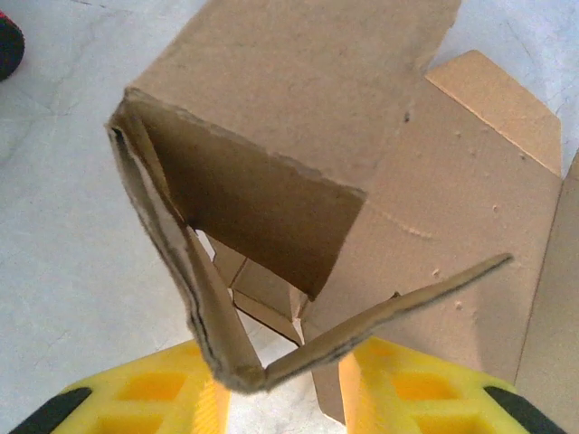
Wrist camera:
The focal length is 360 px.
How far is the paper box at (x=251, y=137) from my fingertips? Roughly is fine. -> ~6 cm
